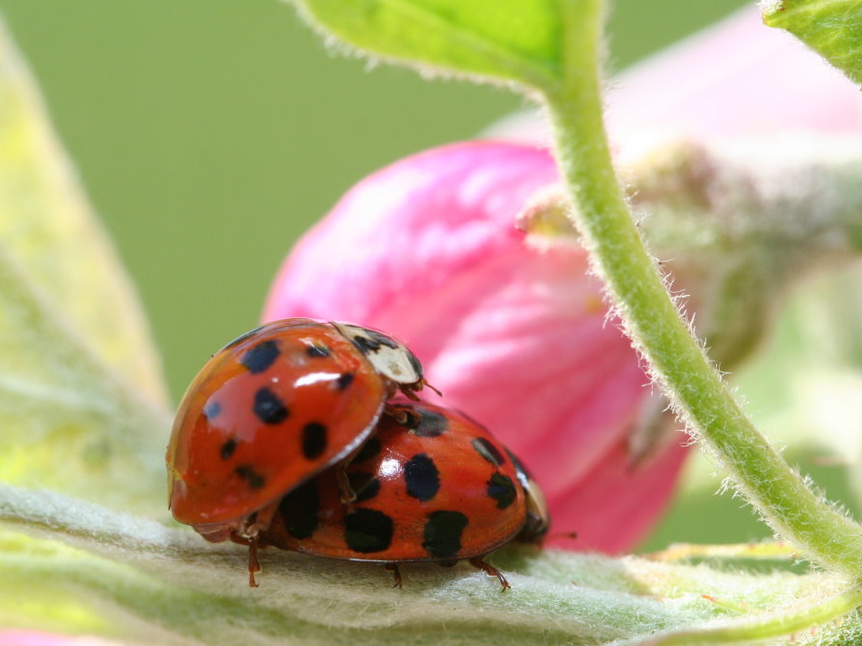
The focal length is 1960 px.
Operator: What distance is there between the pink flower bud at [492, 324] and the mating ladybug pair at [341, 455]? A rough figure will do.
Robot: 1 cm
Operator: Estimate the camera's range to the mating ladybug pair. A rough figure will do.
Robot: 4 cm
